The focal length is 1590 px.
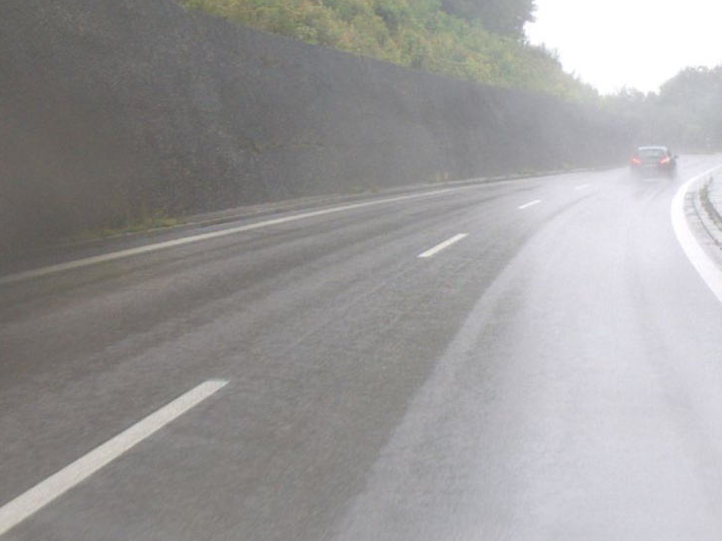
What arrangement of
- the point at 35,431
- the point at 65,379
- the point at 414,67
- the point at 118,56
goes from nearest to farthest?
the point at 35,431, the point at 65,379, the point at 118,56, the point at 414,67

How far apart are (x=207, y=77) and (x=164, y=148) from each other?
5.16 m

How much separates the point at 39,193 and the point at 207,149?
9.77 metres

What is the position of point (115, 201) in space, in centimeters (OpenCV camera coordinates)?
(-392, -109, 2650)

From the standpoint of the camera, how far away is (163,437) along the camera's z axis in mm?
8696

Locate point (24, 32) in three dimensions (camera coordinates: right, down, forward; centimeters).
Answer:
(-533, -366, 2618)

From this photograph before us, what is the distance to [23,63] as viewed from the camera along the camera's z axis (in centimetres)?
2538

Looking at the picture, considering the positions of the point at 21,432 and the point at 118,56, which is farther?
the point at 118,56

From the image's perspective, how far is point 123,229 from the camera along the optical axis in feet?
86.2

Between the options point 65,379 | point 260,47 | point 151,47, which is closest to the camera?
point 65,379

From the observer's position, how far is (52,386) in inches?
406

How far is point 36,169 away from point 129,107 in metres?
6.01

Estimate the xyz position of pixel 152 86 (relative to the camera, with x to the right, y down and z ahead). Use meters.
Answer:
(-4.02, -3.45, 31.72)

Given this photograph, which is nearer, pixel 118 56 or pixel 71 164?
pixel 71 164

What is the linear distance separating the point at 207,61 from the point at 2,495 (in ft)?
97.7

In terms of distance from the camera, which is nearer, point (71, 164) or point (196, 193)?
point (71, 164)

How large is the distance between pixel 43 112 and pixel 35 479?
62.1ft

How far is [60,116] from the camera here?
2612 centimetres

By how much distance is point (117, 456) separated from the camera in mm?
8101

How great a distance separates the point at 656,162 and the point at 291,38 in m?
21.0

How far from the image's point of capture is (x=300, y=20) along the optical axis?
58230 millimetres

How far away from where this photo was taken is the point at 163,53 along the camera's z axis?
109ft

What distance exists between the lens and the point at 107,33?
29.9 m
